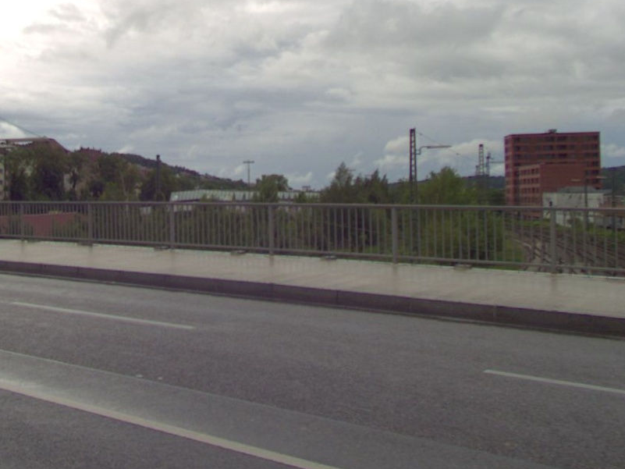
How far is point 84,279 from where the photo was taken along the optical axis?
1316 cm

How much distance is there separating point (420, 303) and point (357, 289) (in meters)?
0.86

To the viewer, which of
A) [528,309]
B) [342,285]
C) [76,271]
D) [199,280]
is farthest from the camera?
[76,271]

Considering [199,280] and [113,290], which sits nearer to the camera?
[113,290]

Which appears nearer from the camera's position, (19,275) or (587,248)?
(587,248)

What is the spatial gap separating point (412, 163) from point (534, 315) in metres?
53.2

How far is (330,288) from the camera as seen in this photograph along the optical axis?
11.0 metres

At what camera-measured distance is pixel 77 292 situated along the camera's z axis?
11.1 meters

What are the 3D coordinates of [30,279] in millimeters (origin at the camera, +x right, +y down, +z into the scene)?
(-4822, 800, 12883)

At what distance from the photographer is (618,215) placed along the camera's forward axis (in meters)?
12.1

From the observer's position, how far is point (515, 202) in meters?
12.8

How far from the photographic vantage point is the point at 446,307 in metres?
10.2

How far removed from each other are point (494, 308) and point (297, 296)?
2.61m

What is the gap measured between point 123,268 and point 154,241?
3.40m

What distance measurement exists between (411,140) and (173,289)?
51508mm

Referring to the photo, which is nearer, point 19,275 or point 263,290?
point 263,290

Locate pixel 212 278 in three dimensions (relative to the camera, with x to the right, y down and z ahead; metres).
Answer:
(-1.53, 0.66, 11.92)

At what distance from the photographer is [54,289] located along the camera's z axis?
37.6ft

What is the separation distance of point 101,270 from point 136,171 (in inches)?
1779

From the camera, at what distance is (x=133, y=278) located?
12660 millimetres

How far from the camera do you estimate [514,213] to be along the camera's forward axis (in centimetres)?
1276

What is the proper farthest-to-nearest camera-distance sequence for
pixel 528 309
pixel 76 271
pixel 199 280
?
pixel 76 271
pixel 199 280
pixel 528 309

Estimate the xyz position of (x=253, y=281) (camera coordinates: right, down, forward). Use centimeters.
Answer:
(-87, 67, 1155)
